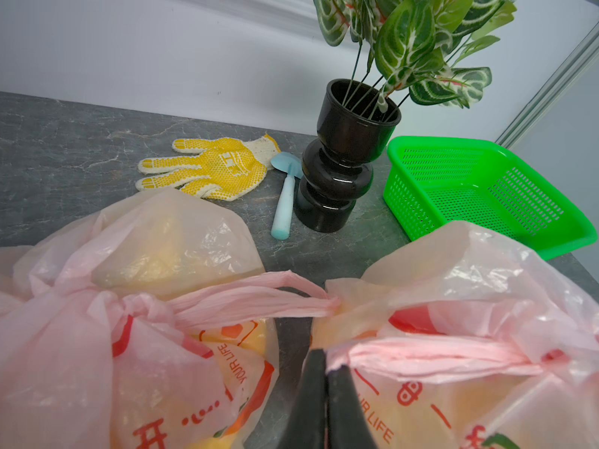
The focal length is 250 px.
(1) Give me the range from the camera to the black vase located at (338, 167).
1. 163 mm
2. 610 mm
3. 1179 mm
4. 315 mm
Solution: 4
(2) Work out whether point (562, 200) or point (355, 250) is the more distant one.
1. point (355, 250)
2. point (562, 200)
Solution: 2
(3) Can you tell how far point (238, 255) is from the camera?
1. 230 mm
2. 424 mm
Solution: 1
